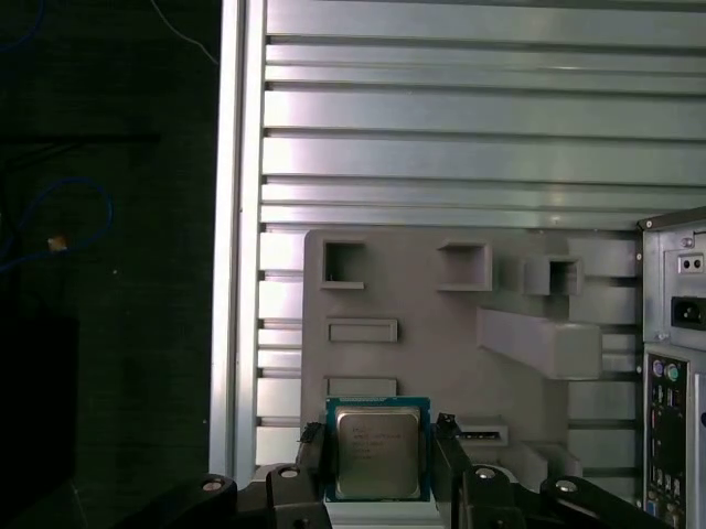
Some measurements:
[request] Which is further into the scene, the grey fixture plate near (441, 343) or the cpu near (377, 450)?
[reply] the grey fixture plate
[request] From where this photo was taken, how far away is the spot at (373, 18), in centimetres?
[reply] 37.1cm
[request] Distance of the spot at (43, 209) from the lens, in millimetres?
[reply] 1217mm
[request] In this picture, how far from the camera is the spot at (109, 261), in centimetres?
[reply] 121.6cm
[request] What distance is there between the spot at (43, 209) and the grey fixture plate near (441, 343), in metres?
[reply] 1.296m
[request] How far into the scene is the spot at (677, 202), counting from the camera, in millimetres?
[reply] 369mm
